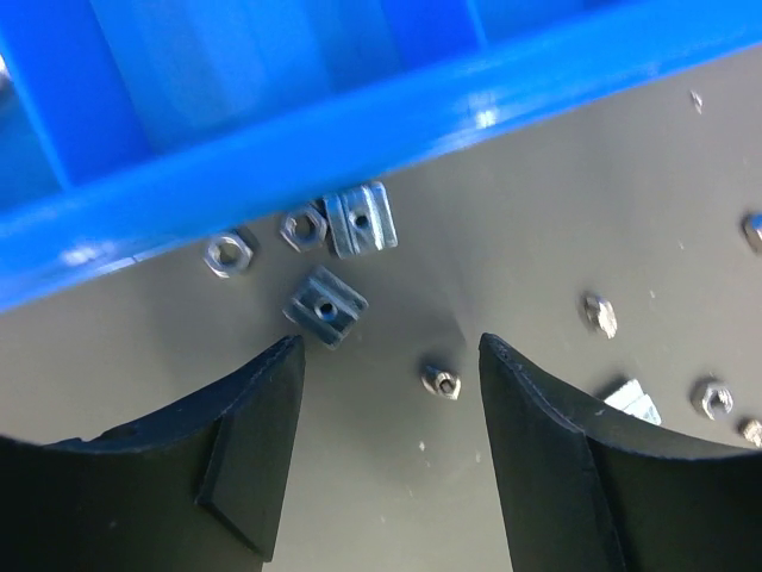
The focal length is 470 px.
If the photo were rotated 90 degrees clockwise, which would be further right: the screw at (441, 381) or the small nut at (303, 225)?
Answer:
the small nut
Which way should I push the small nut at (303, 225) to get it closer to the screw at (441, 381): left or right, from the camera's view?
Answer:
right
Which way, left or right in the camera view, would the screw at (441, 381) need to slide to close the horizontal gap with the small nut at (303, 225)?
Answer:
left
